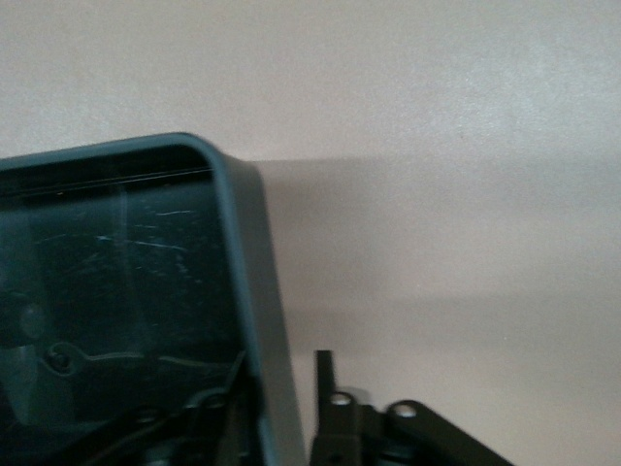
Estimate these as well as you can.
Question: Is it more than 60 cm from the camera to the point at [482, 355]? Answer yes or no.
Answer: no

